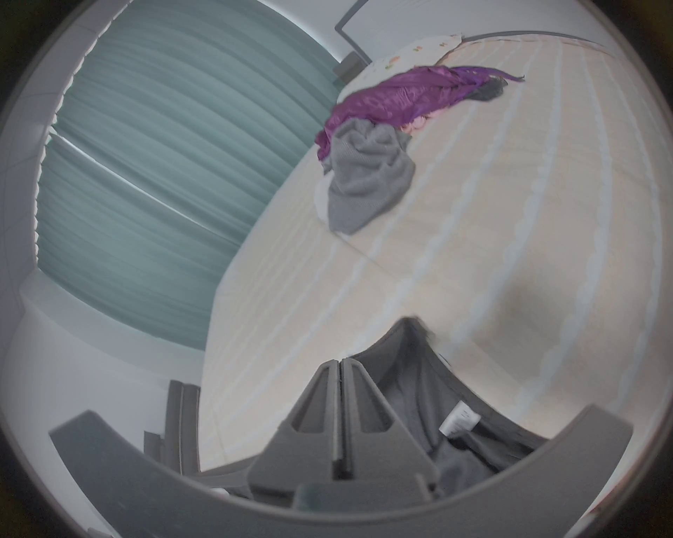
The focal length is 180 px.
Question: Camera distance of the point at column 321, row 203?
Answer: 36.5cm

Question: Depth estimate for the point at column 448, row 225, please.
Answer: 18.5cm

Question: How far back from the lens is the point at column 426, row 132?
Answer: 27.5cm

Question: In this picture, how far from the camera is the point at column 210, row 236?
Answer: 137.7cm

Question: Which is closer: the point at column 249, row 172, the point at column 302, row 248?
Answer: The point at column 302, row 248

